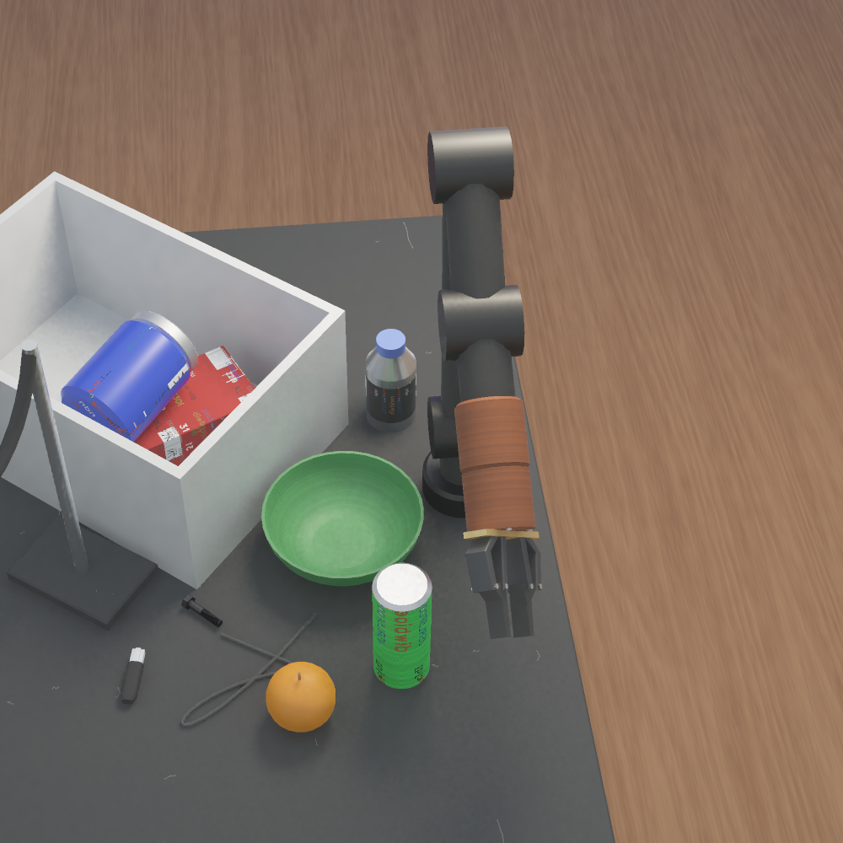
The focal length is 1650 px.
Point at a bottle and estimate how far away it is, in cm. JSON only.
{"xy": [390, 383], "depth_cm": 169.5}
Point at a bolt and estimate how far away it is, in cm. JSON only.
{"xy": [201, 610], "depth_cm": 158.6}
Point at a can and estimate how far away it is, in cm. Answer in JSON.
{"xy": [401, 625], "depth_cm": 145.8}
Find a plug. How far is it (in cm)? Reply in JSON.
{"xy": [132, 676], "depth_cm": 153.3}
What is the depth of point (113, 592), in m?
1.592
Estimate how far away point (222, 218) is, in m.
2.998
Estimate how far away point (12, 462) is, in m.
1.666
